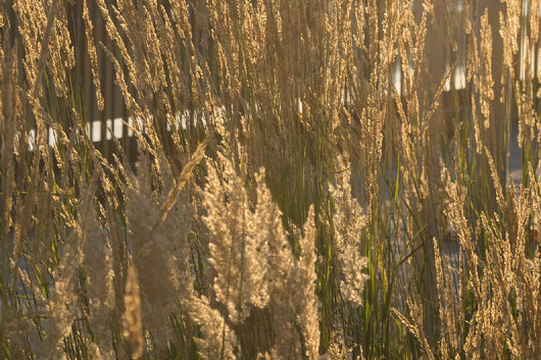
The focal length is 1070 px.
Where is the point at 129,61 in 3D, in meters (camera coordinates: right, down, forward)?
(-0.27, -0.23, 2.02)

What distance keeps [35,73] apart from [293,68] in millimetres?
541

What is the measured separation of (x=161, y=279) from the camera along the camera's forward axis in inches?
48.4

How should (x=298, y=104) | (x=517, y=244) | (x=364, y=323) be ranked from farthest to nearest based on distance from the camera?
(x=298, y=104) → (x=364, y=323) → (x=517, y=244)

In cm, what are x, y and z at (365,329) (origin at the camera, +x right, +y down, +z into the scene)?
(16, 26, 193)

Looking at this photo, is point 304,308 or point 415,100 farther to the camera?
point 415,100

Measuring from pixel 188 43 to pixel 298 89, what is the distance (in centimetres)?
31

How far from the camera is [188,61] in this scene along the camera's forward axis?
241 centimetres

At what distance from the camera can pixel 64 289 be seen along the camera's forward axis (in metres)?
1.16

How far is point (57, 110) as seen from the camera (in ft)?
7.56

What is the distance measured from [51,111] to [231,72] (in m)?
0.61

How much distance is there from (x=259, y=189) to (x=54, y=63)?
1.07 meters

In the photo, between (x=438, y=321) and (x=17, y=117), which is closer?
(x=17, y=117)

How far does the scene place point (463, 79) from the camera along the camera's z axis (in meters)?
2.87

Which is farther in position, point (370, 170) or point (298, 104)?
point (298, 104)

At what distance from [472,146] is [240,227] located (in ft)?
7.51

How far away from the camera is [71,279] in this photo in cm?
120

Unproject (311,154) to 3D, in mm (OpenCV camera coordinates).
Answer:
(90, -57, 2385)

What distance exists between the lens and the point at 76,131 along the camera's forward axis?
7.44 feet

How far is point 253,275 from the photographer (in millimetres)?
1180

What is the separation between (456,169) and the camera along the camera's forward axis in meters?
2.54

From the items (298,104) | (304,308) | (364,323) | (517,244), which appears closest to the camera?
(304,308)

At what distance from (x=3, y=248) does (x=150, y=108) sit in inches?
15.5
